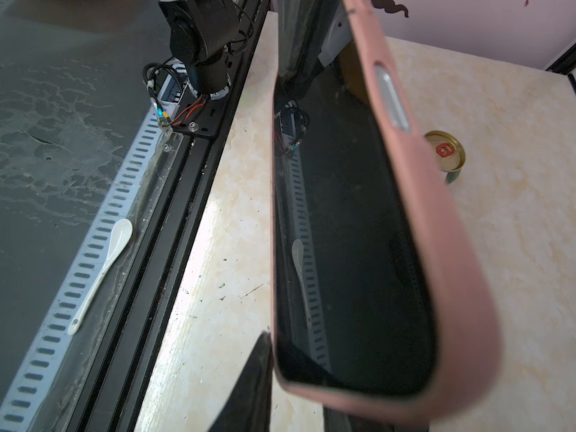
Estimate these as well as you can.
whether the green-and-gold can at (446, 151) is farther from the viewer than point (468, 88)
No

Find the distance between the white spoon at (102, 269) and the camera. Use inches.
The camera is 11.8 inches from the white spoon at (102, 269).

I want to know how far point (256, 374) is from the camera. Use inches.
It's about 2.8 inches away.

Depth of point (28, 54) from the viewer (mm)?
Point (28, 54) sits about 417 millimeters away.

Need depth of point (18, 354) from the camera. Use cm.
Estimated at 27.2 centimeters.

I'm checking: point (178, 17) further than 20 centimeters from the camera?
Yes

